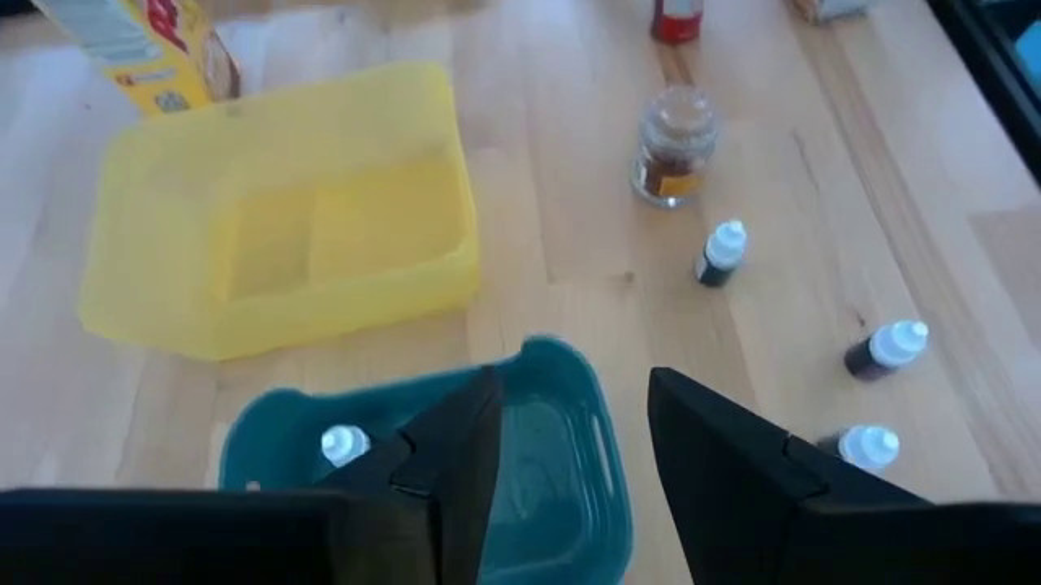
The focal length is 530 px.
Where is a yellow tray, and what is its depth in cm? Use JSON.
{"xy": [287, 225], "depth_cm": 32.7}
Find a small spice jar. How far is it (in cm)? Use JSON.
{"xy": [677, 127], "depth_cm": 26.3}
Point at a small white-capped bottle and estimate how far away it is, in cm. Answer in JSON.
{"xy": [721, 259], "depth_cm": 26.1}
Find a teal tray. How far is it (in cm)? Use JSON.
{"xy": [558, 541], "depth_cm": 24.0}
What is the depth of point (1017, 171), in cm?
30.1
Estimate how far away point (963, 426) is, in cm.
24.7
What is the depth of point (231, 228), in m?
0.330
